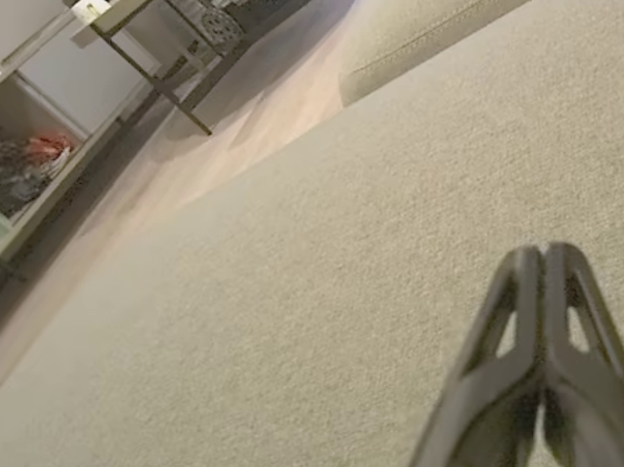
> The point at x=168, y=43 and the point at x=193, y=403: which one is nearer to the camera?
A: the point at x=193, y=403 B: the point at x=168, y=43
A: the point at x=193, y=403
> Which one is farther, camera-wise: the point at x=501, y=424 or the point at x=83, y=145?
A: the point at x=501, y=424 B: the point at x=83, y=145
B: the point at x=83, y=145
> Give me the depth of the point at x=159, y=154.
A: 4.61 metres B: 2.68 metres C: 7.90 metres
B: 2.68 metres
> What is the depth value of the point at x=244, y=351?
A: 1.10 metres B: 0.35 metres C: 0.62 metres D: 0.20 metres
B: 0.35 metres
> Estimate the camera's range to the point at x=122, y=71.
A: 2.98 metres B: 11.95 metres C: 5.97 metres D: 1.49 metres
A: 2.98 metres
> The point at x=193, y=403 from the point at x=501, y=424, distance?
A: 0.29 metres B: 0.51 metres
A: 0.29 metres
> Next, the distance between the point at x=244, y=351 and the point at x=122, y=71.
A: 1.90 metres B: 1.28 metres C: 2.81 metres D: 4.16 metres
C: 2.81 metres
